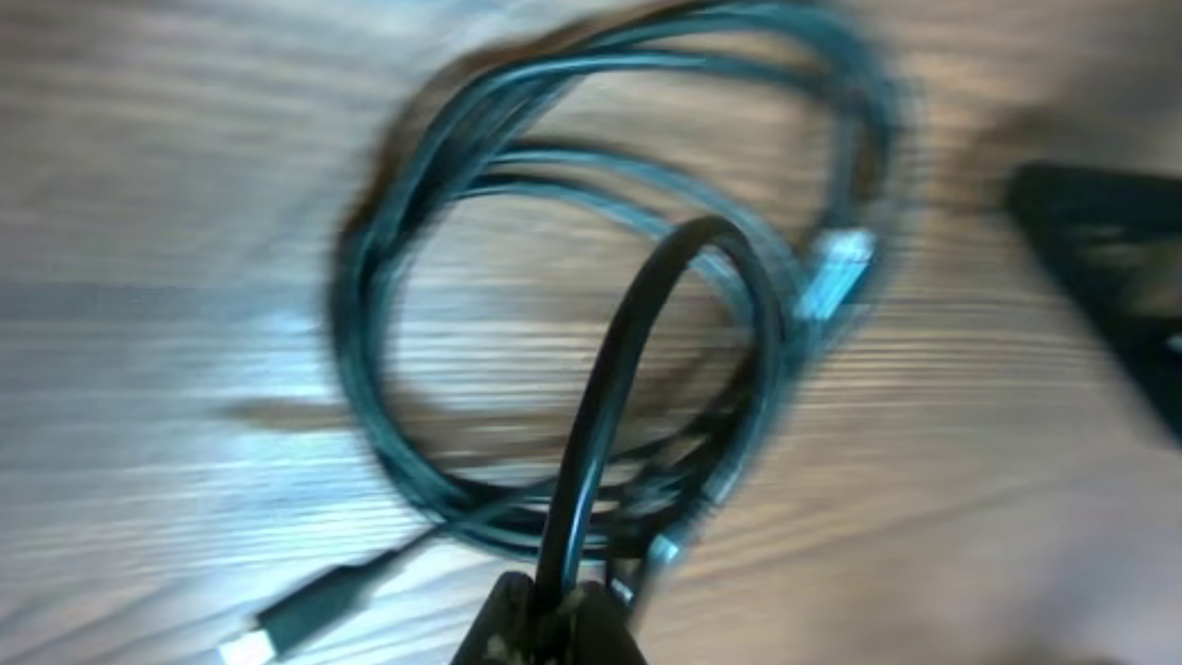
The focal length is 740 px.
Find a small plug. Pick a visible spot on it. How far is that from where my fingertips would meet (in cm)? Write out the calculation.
Where the fingertips would meet: at (556, 612), depth ≈ 9.5 cm
Small plug: at (330, 595), depth ≈ 22.4 cm
Forward = object depth - fingertip depth = 22.4 - 9.5 = 12.9 cm
Right of the fingertips ≈ -7.0 cm
Down from the fingertips ≈ 4.1 cm
Total distance = √(forward² + right² + down²) = √(12.9² + (-7.0)² + 4.1²) = 15.2 cm
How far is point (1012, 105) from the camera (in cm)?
21.6
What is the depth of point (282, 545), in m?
0.209
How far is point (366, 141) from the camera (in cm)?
15.8
